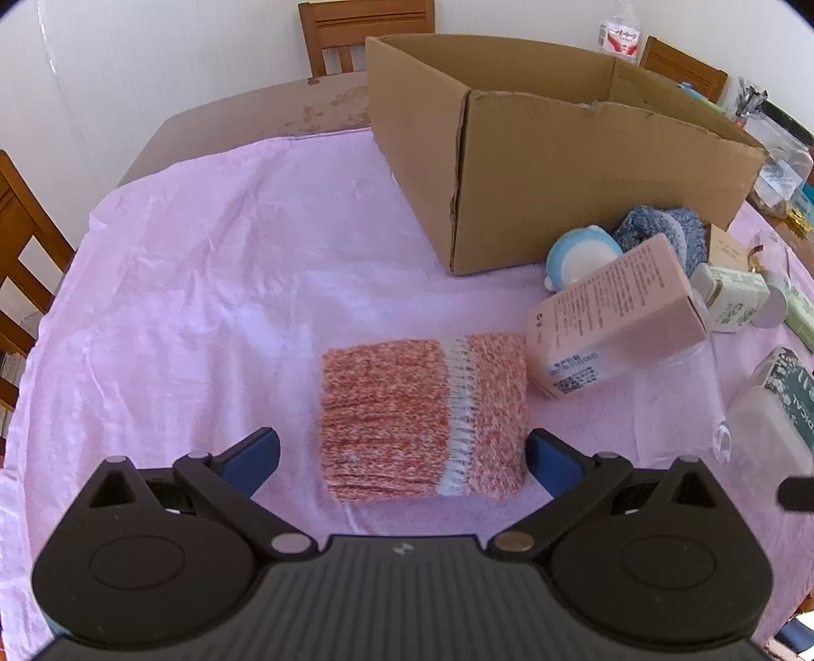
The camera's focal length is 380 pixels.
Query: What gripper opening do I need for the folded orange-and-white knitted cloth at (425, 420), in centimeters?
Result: The folded orange-and-white knitted cloth at (425, 420): about 7.6 cm.
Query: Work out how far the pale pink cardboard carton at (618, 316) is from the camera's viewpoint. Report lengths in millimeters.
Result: 125 mm or so.
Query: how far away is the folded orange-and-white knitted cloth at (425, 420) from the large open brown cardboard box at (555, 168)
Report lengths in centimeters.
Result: About 13.4 cm.
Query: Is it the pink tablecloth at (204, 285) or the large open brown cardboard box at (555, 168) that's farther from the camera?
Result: The pink tablecloth is deeper.
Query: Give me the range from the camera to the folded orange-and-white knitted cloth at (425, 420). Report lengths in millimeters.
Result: It's about 131 mm away.
